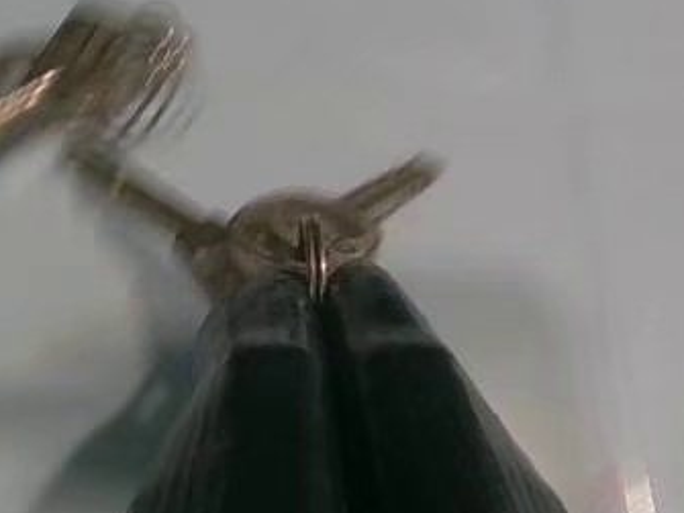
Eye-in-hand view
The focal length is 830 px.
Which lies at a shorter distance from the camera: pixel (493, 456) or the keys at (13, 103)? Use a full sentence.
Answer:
Between pixel (493, 456) and the keys at (13, 103), the lens is nearest to pixel (493, 456).
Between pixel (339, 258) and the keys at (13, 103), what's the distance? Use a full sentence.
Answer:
distance from pixel (339, 258) to the keys at (13, 103) is roughly 6 centimeters
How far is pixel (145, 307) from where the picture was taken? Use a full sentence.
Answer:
The range from the camera to pixel (145, 307) is 12 centimeters.
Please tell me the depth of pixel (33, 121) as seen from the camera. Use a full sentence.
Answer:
The scene depth at pixel (33, 121) is 13 centimeters.
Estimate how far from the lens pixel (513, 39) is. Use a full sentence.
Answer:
Looking through the camera, pixel (513, 39) is about 19 centimeters away.
